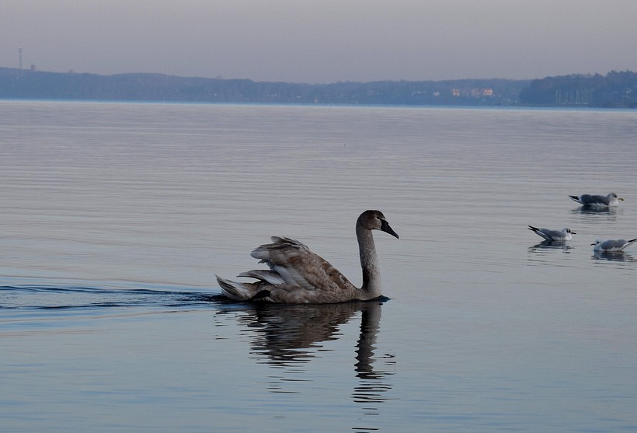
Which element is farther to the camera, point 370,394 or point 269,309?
point 269,309

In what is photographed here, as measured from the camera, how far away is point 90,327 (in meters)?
18.4

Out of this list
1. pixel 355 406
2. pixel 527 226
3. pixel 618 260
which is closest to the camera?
pixel 355 406

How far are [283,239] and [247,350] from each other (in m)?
4.51

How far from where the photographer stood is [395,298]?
22.1m

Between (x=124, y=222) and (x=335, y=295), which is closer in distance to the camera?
(x=335, y=295)

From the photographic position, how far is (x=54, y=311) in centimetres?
1966

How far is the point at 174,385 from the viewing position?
14753 mm

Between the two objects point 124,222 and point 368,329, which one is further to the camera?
point 124,222

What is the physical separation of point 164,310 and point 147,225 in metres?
12.0

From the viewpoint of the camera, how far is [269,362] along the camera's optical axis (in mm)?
16362

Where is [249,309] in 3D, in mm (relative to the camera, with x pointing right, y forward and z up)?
(-1072, 20811, -1452)

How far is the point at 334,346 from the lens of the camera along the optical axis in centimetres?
1782

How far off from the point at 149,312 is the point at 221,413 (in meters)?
6.47

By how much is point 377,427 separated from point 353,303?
28.4ft

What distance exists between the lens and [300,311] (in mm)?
21004

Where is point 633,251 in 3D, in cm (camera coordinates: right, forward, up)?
(701, 2992, -77)

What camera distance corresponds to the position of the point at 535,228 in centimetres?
3129

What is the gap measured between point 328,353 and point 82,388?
153 inches

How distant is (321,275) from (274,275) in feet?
2.49

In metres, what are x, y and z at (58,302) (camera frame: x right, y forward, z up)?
(-3.97, 20.36, -1.32)

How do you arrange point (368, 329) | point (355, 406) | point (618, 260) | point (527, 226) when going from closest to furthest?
1. point (355, 406)
2. point (368, 329)
3. point (618, 260)
4. point (527, 226)

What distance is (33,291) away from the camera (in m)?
21.2
